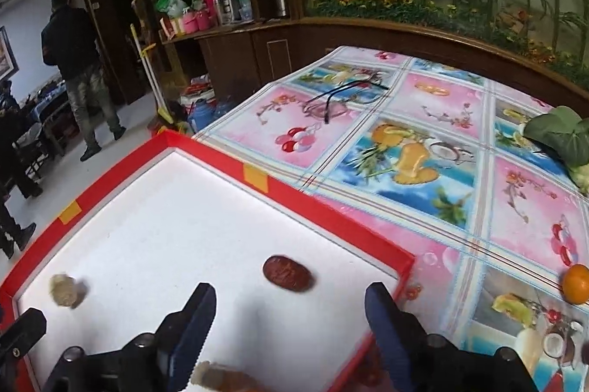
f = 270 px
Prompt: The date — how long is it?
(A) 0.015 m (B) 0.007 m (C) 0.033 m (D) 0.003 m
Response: (C) 0.033 m

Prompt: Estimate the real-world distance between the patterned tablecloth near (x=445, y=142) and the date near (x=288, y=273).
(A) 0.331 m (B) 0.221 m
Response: (B) 0.221 m

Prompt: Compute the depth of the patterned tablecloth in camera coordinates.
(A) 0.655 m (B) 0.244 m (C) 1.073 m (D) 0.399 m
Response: (B) 0.244 m

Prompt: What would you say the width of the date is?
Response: 0.018 m

